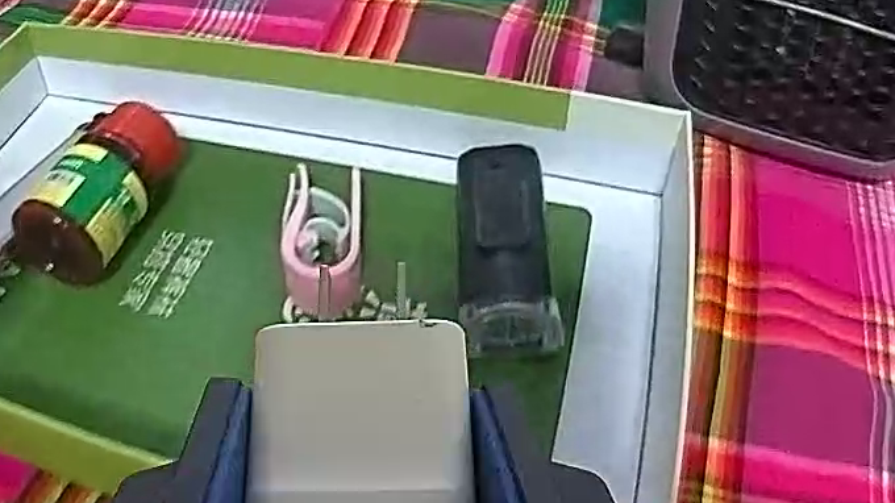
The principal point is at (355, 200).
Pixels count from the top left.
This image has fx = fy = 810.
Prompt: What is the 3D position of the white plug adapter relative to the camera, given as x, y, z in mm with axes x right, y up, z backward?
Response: (1, -35, -108)

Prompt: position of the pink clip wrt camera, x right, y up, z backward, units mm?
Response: (-9, -11, -228)

